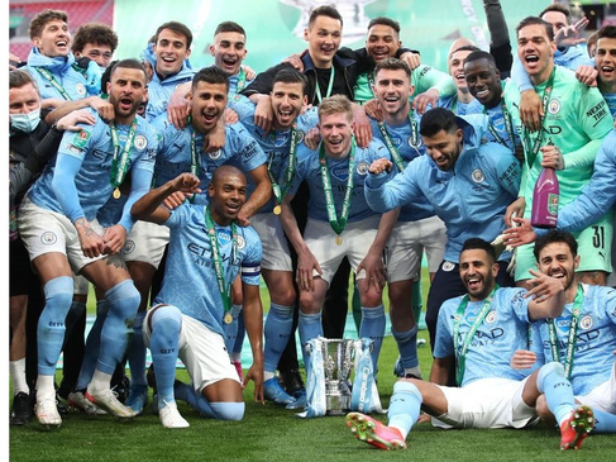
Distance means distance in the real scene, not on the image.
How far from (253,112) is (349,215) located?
71 cm

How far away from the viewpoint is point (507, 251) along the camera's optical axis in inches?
226

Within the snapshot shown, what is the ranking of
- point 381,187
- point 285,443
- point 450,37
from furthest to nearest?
point 450,37, point 381,187, point 285,443

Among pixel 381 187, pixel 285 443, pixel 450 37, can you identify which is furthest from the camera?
pixel 450 37

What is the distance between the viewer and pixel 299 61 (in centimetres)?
646

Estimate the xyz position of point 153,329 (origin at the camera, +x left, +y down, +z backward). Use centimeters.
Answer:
(65, 42, -539)

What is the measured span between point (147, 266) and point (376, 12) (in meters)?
6.93

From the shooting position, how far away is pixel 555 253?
5.05 m

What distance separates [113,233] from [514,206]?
1.72 m

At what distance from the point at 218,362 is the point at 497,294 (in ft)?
4.15

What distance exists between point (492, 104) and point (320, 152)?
2.79ft

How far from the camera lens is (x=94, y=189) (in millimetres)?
5459

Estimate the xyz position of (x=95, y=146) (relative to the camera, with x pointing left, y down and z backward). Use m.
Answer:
(0.89, -0.36, -5.35)

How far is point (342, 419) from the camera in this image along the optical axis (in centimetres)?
551

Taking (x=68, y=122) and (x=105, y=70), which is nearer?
(x=68, y=122)

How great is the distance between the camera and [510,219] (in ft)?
17.9

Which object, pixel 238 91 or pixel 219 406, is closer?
pixel 219 406

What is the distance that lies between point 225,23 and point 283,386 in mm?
1886

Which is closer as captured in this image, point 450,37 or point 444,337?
point 444,337

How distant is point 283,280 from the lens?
6246 millimetres

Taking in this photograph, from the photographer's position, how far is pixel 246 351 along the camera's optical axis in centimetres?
804

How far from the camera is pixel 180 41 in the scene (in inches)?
256

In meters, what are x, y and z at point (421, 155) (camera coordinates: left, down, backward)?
(-0.55, -0.37, -6.16)
